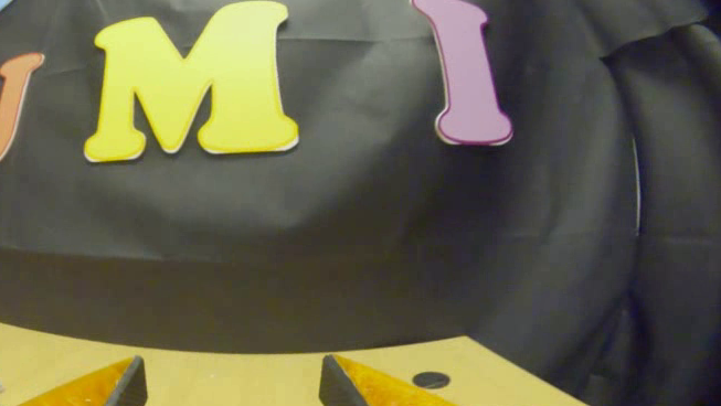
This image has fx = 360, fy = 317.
Q: What's the range from the camera to the spot at (324, 303)?
[A] 514 millimetres [B] 326 millimetres
A: A
Q: Distance between the spot at (21, 353) and the spot at (313, 113) please
[A] 2910 millimetres [B] 1349 millimetres [C] 625 millimetres [D] 6281 millimetres
A: C
Q: Say which is nearer to the lens: the spot at (512, 291) or the spot at (21, 353).
[A] the spot at (512, 291) [B] the spot at (21, 353)
A: B
Q: Length of the straight line joining the spot at (216, 268) and the spot at (178, 327)?
[A] 484 millimetres [B] 130 millimetres [C] 933 millimetres [D] 251 millimetres
A: B
Q: I want to know how far the spot at (178, 327) is from the camera.
[A] 463 millimetres [B] 298 millimetres
A: A
Q: The spot at (313, 113) is less than 260 millimetres from camera, true?
[A] Yes [B] No
A: B
